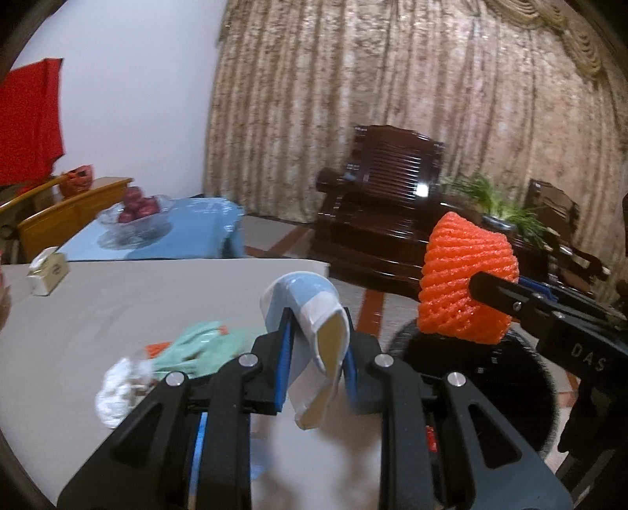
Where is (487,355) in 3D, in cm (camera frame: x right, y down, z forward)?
(33.5, 19.1, 35.6)

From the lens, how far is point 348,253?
1.364m

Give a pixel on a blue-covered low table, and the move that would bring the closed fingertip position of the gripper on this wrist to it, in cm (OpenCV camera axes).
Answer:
(188,228), offset (-39.9, -12.8, 55.1)

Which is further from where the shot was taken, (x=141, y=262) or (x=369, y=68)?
(x=369, y=68)

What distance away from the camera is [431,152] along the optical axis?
1.550 meters

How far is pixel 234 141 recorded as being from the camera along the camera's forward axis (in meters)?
2.122

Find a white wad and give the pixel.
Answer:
(118,392)

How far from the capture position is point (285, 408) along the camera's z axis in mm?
245

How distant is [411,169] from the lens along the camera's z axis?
5.394 feet

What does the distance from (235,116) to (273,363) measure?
2537 mm

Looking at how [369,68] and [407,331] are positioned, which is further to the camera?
[369,68]

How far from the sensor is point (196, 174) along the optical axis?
7.200 ft

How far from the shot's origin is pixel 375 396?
0.067m

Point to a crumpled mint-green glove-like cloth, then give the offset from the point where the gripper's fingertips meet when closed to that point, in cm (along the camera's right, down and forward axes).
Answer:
[200, 345], offset (-15.0, 8.0, 14.3)

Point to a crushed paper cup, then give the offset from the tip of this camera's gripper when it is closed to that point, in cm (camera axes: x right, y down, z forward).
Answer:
(310, 314), offset (-0.2, -1.2, -3.6)

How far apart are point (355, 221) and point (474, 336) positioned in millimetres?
1283

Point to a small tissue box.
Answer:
(47, 275)

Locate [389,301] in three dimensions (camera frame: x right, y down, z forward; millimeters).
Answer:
(415, 246, 1311)

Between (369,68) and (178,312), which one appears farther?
(369,68)

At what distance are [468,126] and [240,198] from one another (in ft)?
7.355

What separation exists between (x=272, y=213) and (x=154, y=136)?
4.508 feet

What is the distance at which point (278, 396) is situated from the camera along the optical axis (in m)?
0.067
